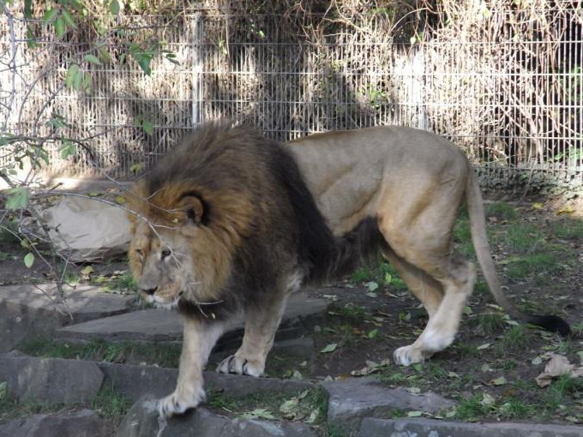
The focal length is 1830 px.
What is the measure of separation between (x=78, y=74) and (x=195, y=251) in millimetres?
1740

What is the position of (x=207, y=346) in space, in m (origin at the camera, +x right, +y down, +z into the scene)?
(-0.39, 0.60, 8.64)

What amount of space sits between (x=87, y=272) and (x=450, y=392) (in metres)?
5.50

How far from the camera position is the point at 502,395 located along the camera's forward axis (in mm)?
8178

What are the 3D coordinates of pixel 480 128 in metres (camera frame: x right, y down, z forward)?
(1.87, -0.89, 18.14)

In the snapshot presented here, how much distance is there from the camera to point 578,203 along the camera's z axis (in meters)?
17.1

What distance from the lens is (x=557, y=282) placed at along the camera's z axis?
12.0 m

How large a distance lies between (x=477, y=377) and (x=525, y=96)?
9429 mm

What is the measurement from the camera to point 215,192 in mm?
8389

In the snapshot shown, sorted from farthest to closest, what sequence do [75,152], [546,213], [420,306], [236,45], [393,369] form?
[236,45]
[546,213]
[420,306]
[393,369]
[75,152]

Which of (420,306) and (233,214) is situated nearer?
(233,214)

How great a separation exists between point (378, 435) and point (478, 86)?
35.7 ft

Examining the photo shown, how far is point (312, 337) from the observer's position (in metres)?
10.0

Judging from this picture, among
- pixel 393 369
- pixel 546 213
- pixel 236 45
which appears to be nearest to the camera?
pixel 393 369

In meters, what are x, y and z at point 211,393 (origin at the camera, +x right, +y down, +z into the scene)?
(-0.38, 0.83, 8.73)

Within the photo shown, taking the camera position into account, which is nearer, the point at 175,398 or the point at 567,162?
the point at 175,398

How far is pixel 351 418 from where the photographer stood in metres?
7.88

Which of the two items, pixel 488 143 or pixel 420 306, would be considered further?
pixel 488 143

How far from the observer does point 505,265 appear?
12915 mm

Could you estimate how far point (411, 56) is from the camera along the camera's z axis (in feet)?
61.1

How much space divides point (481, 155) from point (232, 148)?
9708 millimetres

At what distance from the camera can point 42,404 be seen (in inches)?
366

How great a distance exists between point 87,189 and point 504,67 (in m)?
5.24
